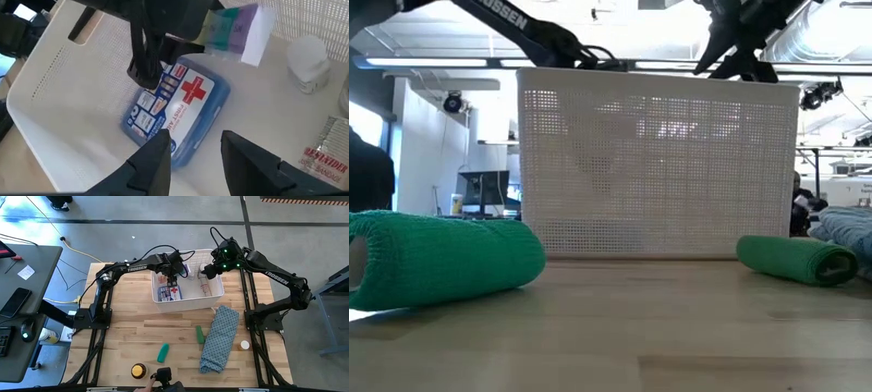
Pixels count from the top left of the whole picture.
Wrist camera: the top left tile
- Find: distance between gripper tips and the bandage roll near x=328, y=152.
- Roughly 231 mm.
